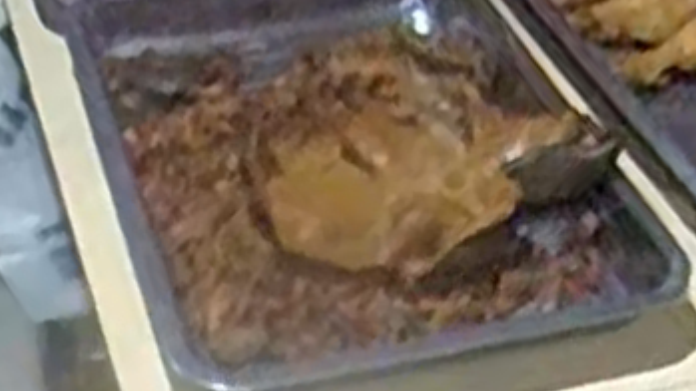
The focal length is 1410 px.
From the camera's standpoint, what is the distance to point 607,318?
758mm

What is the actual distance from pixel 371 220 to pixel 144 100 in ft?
0.689

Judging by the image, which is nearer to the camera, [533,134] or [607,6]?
[533,134]

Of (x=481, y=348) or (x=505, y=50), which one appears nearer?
(x=481, y=348)

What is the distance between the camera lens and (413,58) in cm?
95.0

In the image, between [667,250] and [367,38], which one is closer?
[667,250]

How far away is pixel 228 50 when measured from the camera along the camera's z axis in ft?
3.223

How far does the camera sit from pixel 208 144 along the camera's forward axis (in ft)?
2.889

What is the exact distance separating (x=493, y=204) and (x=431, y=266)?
63mm

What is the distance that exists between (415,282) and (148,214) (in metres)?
0.167

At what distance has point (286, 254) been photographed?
771 millimetres

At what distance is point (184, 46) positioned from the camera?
0.982 metres

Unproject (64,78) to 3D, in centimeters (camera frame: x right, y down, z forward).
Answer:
(-19.4, -8.0, 96.2)

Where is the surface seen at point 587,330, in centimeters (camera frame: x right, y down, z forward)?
(12.6, 7.1, 75.3)

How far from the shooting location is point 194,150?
87.4 centimetres

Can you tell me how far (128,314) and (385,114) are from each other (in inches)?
8.51

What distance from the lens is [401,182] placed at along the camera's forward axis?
32.14 inches

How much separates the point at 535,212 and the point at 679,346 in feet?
0.348

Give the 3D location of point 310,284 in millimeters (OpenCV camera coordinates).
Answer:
(-21, 48, 769)

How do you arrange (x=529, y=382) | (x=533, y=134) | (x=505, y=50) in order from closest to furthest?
(x=529, y=382)
(x=533, y=134)
(x=505, y=50)

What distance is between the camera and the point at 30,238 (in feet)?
3.794

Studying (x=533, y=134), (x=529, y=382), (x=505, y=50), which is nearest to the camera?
(x=529, y=382)

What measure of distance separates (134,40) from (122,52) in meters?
0.015
